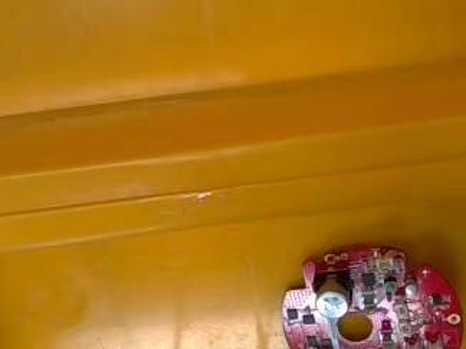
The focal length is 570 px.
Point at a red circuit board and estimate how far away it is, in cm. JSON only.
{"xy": [410, 322], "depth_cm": 28.3}
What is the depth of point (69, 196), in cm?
20.2
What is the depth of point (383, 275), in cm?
27.7
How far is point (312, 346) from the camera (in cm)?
29.7
